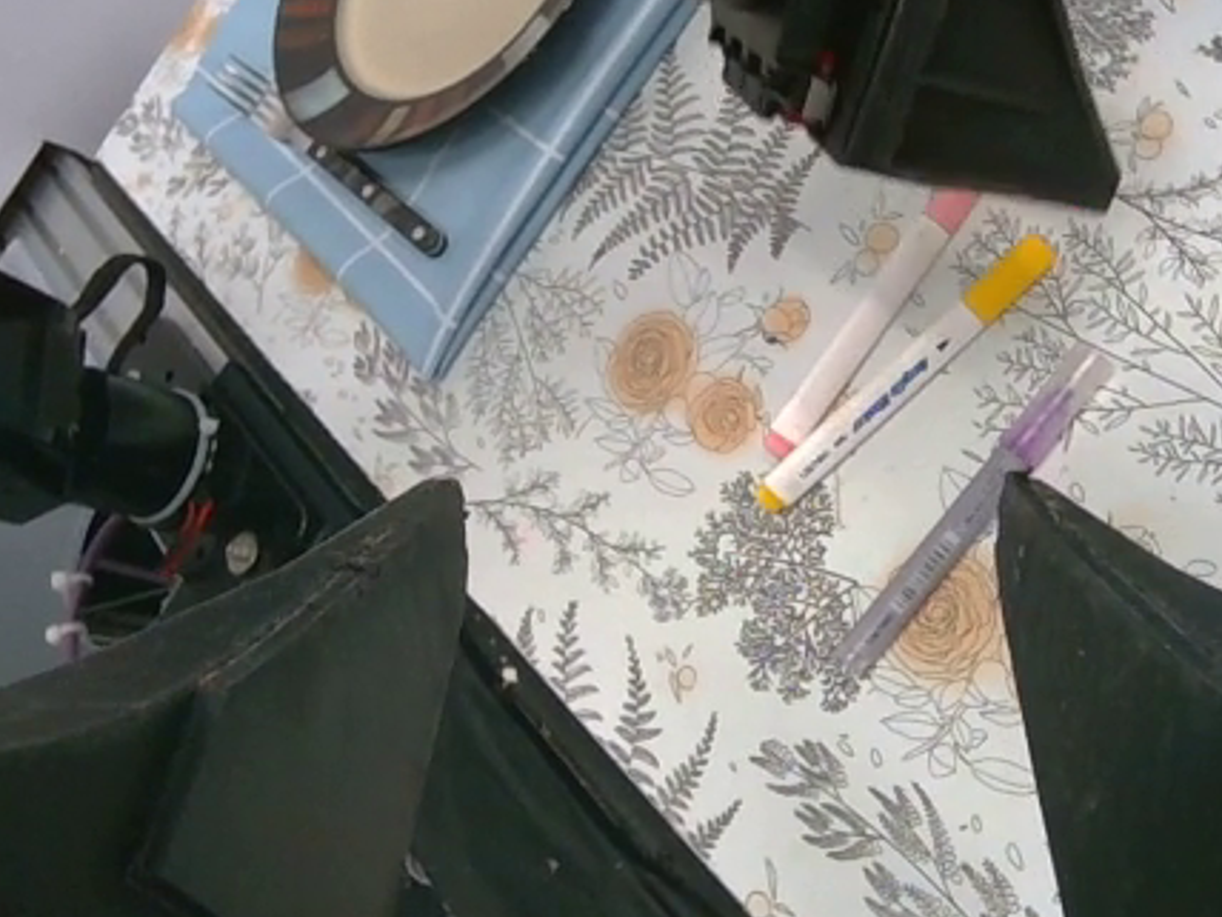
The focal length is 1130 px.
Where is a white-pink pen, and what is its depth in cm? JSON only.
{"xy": [935, 221], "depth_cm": 36.6}
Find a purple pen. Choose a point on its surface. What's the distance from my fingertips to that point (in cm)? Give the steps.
Where the fingertips would meet: pixel (732, 505), depth ~ 14.9 cm
Purple pen: pixel (1037, 432), depth ~ 32.9 cm
Forward = object depth - fingertip depth = 32.9 - 14.9 = 18.0 cm
Right of the fingertips ~ 8.8 cm
Down from the fingertips ~ 0.2 cm
Distance = sqrt(forward**2 + right**2 + down**2) = sqrt(18.0**2 + 8.8**2 + 0.2**2) = 20.0 cm
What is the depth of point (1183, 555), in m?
0.306
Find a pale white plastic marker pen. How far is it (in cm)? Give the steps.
Pixel: (1023, 264)
Edge pixels: (764, 507), (1047, 245)
Size in the image = sqrt((1047 - 764)**2 + (507 - 245)**2) = 386 px
True size ~ 12.3 cm
Depth = focal length * true size / size in the image = 1130 * 12.3 / 386 = 36.0 cm
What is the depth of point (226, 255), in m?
0.586
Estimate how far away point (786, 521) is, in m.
0.371
